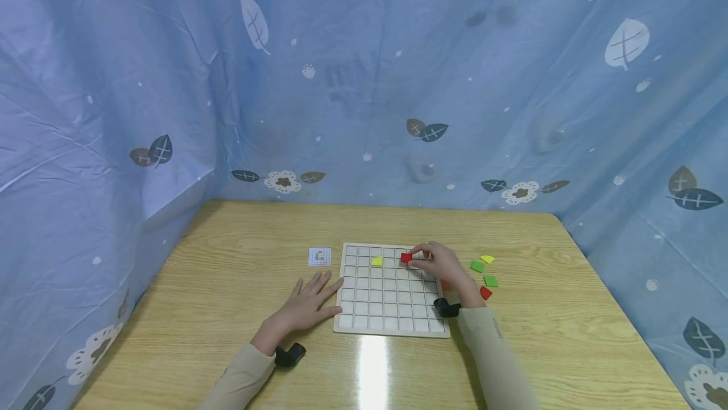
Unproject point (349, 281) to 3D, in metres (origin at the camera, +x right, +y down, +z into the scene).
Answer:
(-0.029, 0.182, 0.576)

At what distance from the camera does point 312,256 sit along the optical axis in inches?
24.41

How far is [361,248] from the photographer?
2.102 ft

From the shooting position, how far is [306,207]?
0.735 meters

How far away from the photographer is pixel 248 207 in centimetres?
71.9

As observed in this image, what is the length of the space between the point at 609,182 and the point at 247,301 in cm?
85.1

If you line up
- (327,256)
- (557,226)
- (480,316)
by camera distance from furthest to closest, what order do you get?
(557,226), (327,256), (480,316)

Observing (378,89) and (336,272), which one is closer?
(378,89)

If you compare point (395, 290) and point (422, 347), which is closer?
point (422, 347)

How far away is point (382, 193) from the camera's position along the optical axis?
707mm

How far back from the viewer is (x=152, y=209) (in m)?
0.488

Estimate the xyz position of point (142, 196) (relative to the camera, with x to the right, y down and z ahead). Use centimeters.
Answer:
(-39.7, -1.8, 47.6)

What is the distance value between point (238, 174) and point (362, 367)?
1.754ft

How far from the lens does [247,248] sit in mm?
629

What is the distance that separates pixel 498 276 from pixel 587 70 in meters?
0.472

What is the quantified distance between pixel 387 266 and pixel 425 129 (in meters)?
0.344

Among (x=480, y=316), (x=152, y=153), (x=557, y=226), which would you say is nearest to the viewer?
(x=480, y=316)

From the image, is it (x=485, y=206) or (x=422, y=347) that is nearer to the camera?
(x=422, y=347)

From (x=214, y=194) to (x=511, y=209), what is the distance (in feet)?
2.718

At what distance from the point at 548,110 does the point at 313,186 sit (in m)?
0.546

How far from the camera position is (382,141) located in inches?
22.79

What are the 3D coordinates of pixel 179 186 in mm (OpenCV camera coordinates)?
(-369, -41, 532)

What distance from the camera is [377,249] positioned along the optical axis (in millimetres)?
640
